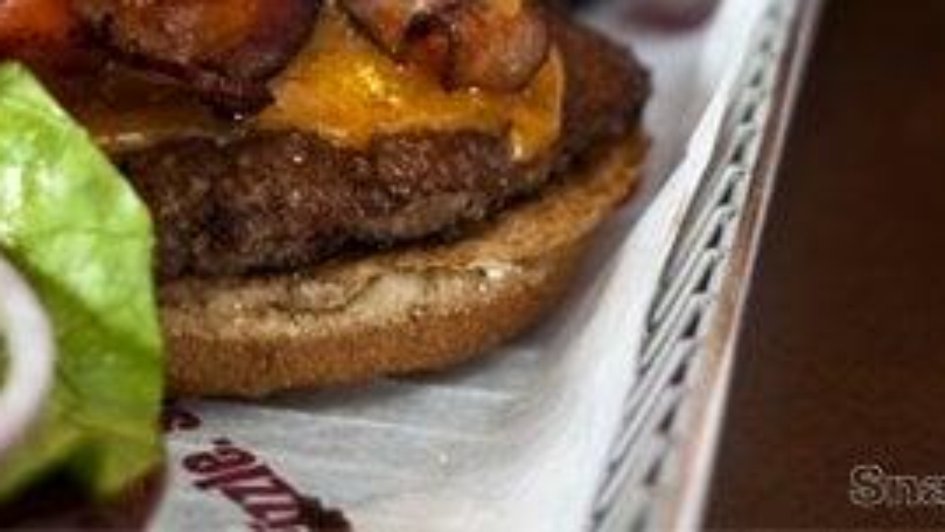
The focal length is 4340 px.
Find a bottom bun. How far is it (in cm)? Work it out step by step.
Pixel: (390, 299)
Endpoints: (169, 372), (638, 176)
Size in pixels = sqrt((638 - 169)^2 + (372 - 176)^2) = 508 px
Physical size ≈ 5.8 cm
Distance from the camera = focal length * physical size / size in pixels = 4340 * 5.8 / 508 = 49.6 cm
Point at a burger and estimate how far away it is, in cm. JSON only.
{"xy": [215, 78], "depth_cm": 48.2}
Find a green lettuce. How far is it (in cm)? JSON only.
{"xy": [40, 232], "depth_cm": 47.0}
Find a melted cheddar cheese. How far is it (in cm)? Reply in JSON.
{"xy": [131, 106], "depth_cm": 49.1}
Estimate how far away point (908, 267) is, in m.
0.540
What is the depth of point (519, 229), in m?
0.503
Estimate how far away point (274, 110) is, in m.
0.489
